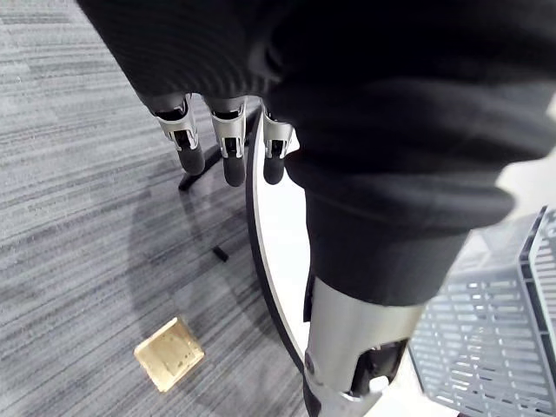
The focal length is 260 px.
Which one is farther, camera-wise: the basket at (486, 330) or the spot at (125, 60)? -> basket at (486, 330)
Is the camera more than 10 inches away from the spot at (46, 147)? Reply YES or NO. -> YES.
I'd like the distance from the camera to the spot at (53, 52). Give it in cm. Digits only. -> 53.4
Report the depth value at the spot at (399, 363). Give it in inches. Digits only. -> 3.0
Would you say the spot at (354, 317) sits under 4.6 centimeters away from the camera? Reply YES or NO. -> NO.
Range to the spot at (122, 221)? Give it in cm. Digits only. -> 55.3
